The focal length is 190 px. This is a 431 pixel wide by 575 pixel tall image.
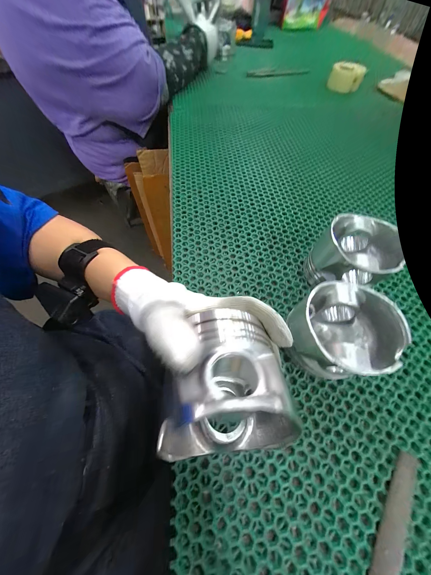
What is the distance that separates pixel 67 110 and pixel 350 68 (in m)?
0.866

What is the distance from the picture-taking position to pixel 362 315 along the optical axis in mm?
203

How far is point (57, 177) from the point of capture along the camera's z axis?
1053mm

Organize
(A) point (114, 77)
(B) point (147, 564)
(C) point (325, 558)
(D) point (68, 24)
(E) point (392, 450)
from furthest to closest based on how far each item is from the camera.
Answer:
1. (A) point (114, 77)
2. (D) point (68, 24)
3. (B) point (147, 564)
4. (E) point (392, 450)
5. (C) point (325, 558)

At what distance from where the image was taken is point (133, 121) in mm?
568

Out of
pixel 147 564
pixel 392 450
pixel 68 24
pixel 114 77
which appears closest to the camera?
pixel 392 450

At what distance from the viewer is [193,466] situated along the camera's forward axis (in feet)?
0.586

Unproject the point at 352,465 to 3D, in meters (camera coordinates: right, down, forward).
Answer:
(0.131, 0.170, 0.180)

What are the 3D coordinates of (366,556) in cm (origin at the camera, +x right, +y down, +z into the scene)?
(12.3, 21.8, 15.3)

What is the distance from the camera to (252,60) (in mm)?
759

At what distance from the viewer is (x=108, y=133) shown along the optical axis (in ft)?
1.981

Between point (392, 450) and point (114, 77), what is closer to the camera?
point (392, 450)

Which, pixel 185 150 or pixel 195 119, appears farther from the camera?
pixel 185 150

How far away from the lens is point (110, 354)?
306 millimetres

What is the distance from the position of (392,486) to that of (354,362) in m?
0.130

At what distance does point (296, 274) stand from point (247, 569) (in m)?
0.290

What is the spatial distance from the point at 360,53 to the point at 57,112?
114.8 centimetres

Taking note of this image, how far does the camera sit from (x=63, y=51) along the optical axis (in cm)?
42.2

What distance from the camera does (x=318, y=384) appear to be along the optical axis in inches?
8.34

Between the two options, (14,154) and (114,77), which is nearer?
(114,77)

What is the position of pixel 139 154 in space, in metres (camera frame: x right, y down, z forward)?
(-0.249, -0.432, 0.614)

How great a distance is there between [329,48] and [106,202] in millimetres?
1233

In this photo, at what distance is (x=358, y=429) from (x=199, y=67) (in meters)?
0.911
